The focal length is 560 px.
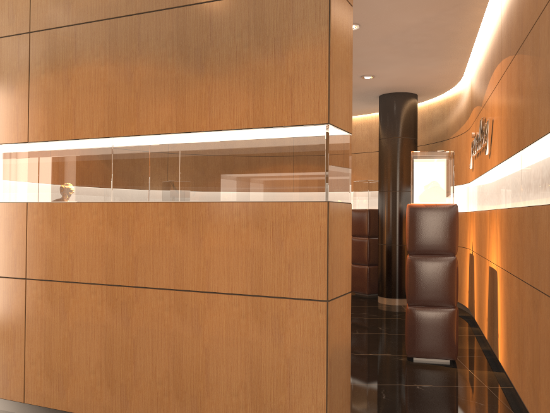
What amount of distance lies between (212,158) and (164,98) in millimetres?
494

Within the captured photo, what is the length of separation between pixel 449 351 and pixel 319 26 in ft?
11.6

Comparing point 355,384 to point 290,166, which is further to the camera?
point 355,384

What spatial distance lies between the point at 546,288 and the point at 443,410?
131 centimetres

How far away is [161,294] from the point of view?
3.33 m

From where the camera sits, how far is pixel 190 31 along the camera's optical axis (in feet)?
10.7

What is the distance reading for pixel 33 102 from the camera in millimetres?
3789

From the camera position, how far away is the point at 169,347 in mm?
3295

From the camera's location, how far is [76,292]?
3.60 m

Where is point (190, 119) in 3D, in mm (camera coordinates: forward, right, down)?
(3265, -492, -503)

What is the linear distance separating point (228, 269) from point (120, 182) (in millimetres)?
921

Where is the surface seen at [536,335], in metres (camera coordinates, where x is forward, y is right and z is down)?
(3.43, 1.61, 0.79)

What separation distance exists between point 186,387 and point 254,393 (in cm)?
44

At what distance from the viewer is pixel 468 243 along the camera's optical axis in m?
7.74

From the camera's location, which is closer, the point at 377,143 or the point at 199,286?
the point at 199,286

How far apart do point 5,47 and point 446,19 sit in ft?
13.0

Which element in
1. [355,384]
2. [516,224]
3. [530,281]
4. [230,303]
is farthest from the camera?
[355,384]

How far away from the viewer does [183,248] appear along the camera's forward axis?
3268 millimetres

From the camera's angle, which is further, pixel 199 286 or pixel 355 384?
pixel 355 384

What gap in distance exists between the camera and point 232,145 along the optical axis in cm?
315

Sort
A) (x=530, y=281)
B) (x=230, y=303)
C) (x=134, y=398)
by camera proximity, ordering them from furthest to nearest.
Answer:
(x=530, y=281), (x=134, y=398), (x=230, y=303)

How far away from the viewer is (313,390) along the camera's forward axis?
291cm

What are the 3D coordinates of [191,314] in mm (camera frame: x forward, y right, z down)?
(3236, -480, 623)
